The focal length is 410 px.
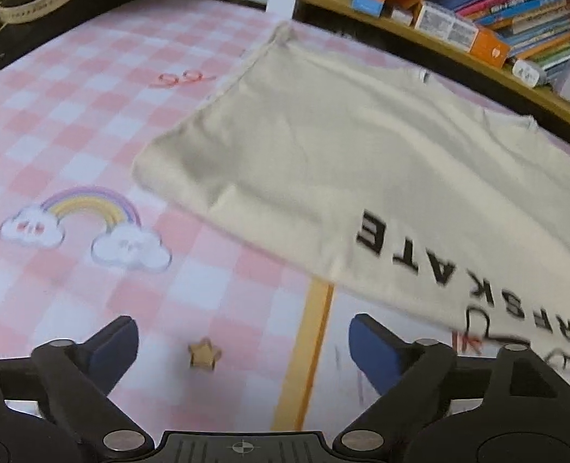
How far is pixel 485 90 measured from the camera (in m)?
0.53

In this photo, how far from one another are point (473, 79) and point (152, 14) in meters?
0.46

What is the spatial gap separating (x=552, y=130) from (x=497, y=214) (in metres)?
0.36

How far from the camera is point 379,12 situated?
1.589 ft

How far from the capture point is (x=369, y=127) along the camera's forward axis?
1.138ft

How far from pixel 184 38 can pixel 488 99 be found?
410mm

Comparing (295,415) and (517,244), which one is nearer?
(295,415)

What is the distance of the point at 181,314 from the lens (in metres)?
0.19

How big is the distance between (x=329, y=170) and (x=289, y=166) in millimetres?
30

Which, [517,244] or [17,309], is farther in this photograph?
[517,244]

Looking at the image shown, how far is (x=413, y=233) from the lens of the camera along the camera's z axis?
0.877 ft

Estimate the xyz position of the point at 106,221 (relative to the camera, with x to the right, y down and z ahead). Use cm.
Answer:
(-10.1, -0.5, 21.6)

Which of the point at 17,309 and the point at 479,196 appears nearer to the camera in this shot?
the point at 17,309

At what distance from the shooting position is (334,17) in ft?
1.77

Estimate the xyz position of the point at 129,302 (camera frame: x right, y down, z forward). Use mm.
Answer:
(-76, 36, 188)

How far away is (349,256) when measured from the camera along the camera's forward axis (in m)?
0.24

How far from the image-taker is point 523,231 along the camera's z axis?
0.31 metres

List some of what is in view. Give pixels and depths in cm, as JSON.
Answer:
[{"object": "cream T-shirt", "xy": [353, 153], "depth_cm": 31.3}, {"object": "pink checked table cover", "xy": [15, 153], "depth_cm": 23.4}]
